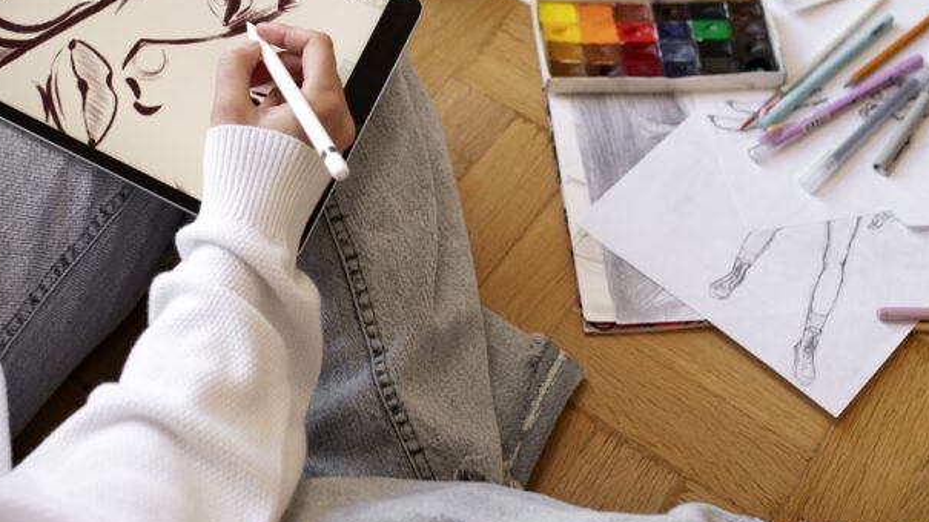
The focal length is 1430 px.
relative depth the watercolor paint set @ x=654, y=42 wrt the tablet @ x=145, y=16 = 18 cm
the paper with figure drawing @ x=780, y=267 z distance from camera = 98 cm
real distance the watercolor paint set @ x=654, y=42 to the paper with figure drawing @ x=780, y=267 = 19 cm
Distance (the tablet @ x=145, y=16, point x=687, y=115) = 41 cm
